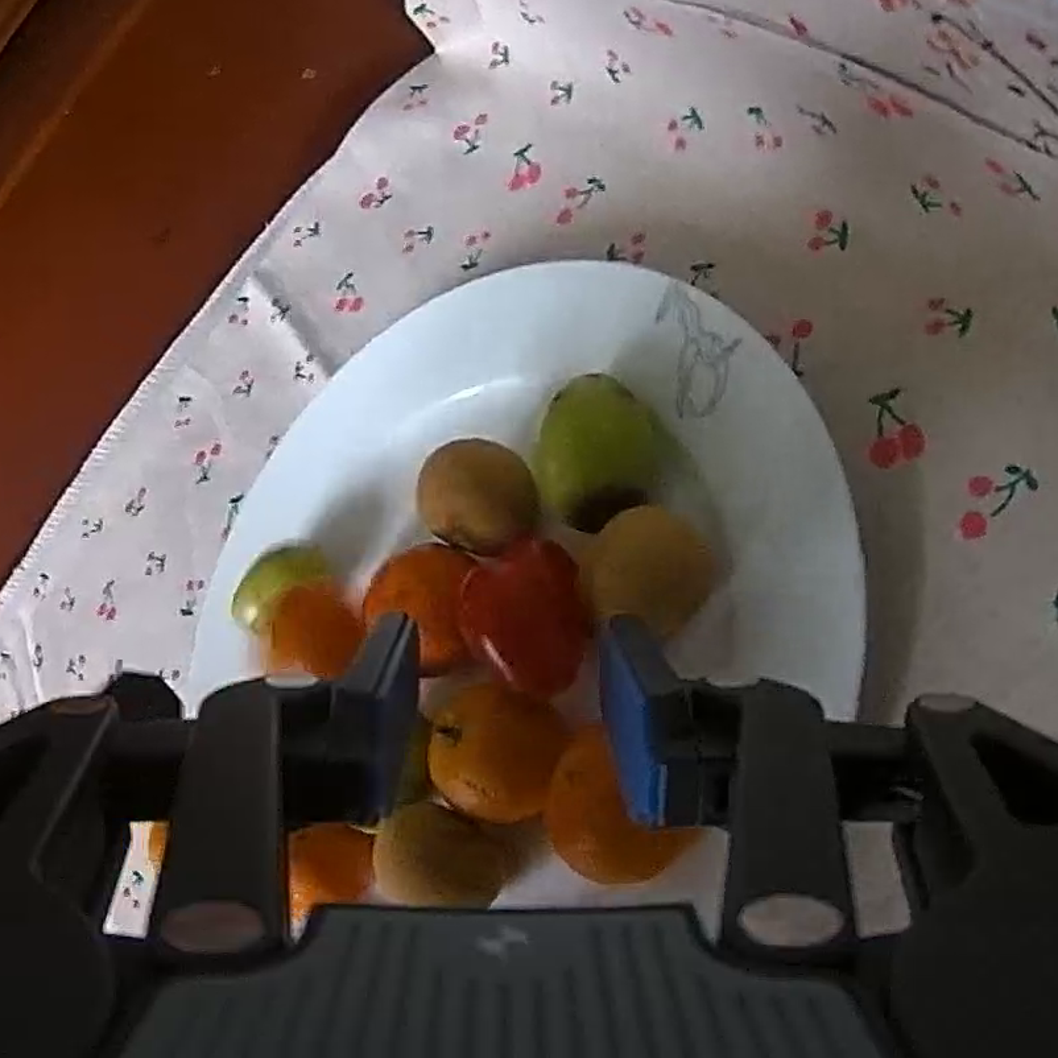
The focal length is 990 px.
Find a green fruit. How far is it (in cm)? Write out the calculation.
Pixel: (596, 457)
Edges: (549, 505), (641, 401)
Size in the image = sqrt((641 - 549)^2 + (505 - 401)^2) = 139 px
Physical size: about 3.1 cm
Depth = focal length * physical size / size in the image = 990 * 3.1 / 139 = 22.1 cm
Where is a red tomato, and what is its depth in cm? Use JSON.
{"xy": [524, 612], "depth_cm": 20.8}
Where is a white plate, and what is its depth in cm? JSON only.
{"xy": [480, 356], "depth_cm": 27.0}
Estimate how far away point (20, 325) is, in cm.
35.4
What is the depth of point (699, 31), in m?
0.220
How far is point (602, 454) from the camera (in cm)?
21.2
